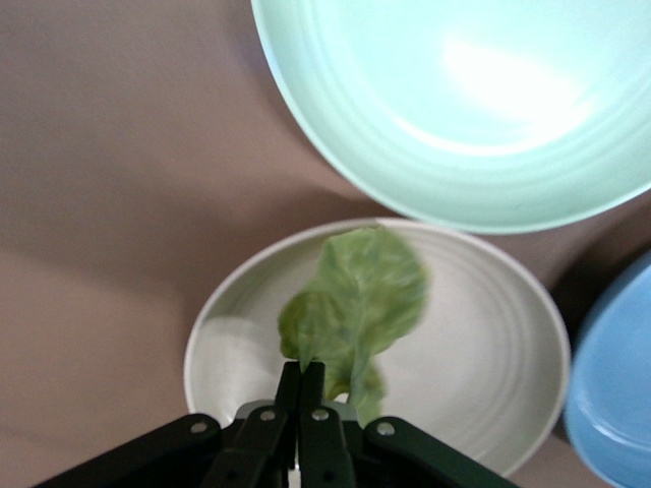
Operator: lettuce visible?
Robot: Yes
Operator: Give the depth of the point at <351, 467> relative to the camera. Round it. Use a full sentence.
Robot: From where the picture was taken, the point at <351, 467> is about 9 cm away.
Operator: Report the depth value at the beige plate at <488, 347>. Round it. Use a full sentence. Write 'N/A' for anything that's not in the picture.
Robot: The z-distance from the camera to the beige plate at <488, 347> is 22 cm.
